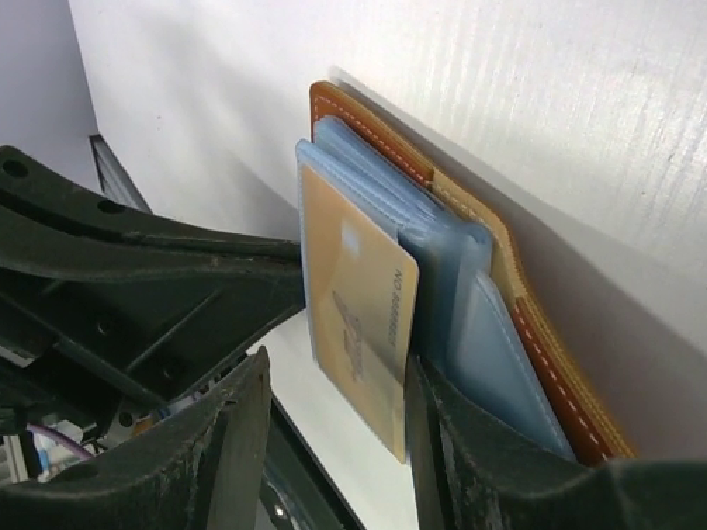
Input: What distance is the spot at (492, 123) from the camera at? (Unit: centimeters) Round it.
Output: roughly 12 cm
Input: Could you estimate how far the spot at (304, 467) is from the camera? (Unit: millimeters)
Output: roughly 321 mm
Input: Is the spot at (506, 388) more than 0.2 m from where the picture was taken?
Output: no
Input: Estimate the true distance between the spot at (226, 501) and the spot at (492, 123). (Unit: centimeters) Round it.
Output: roughly 9 cm
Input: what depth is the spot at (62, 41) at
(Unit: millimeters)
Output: roughly 570 mm
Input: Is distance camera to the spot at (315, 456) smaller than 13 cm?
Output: no
